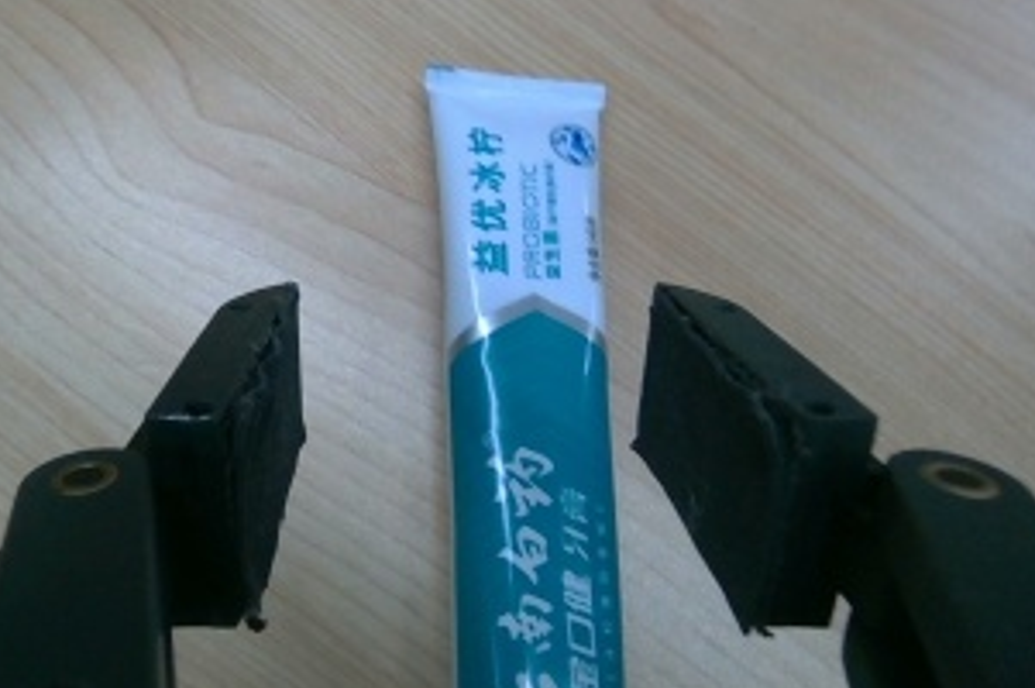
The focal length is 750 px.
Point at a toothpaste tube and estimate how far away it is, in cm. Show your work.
Position in the image: (527, 397)
Edges: (449, 388), (607, 382)
Size in pixels = √((607 − 449)² + (388 − 382)²) = 158 px
True size ≈ 3.3 cm
Depth = focal length × true size ÷ size in pixels = 750 × 3.3 ÷ 158 = 15.7 cm
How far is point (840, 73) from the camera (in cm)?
20.6
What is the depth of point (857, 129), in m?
0.20
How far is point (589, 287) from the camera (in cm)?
16.3
